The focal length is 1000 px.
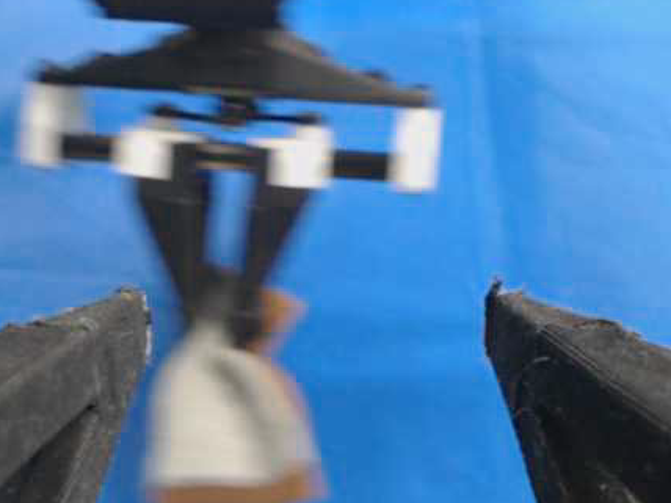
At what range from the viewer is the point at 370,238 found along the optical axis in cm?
43.8

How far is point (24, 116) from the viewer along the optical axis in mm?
471

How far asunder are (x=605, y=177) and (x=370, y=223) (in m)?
0.114

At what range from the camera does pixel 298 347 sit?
1.323ft

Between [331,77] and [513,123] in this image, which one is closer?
[331,77]

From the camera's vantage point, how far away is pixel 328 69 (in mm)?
309

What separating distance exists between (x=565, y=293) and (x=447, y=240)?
55 millimetres

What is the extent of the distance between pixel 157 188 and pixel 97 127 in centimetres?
17.9

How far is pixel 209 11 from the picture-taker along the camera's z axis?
10.80 inches

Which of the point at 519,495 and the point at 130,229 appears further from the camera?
the point at 130,229

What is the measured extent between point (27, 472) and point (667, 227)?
14.63 inches

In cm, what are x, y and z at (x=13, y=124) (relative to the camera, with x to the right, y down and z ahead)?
(-15.2, -6.0, 46.8)

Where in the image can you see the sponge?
[228, 423]

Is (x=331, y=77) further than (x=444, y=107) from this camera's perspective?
No

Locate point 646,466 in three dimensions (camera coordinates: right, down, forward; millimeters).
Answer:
(31, 22, 101)

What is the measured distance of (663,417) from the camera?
0.333 feet

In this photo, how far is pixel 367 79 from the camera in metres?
0.314

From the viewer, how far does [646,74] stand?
0.512 metres
